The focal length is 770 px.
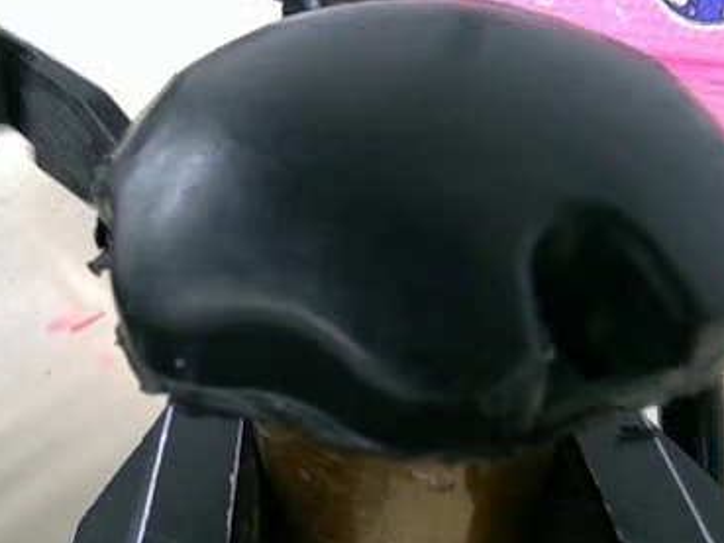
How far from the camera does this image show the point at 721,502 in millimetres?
67

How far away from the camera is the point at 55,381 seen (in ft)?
0.829

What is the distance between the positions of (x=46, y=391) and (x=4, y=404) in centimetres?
1.5

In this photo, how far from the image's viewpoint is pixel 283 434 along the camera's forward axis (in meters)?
0.061

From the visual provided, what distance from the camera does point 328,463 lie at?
5.9cm

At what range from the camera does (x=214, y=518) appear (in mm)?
61

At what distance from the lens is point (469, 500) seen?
0.063 metres

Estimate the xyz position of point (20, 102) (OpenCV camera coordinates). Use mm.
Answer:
(-92, -45, 199)

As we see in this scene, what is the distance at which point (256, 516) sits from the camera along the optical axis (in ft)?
0.222

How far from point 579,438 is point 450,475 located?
0.016 meters

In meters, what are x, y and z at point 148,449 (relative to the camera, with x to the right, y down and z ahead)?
(-0.019, 0.016, 0.067)

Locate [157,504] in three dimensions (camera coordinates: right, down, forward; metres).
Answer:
(-0.017, 0.020, 0.062)

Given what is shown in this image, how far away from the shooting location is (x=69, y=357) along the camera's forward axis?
0.851 ft

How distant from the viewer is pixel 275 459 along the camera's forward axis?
0.212 ft
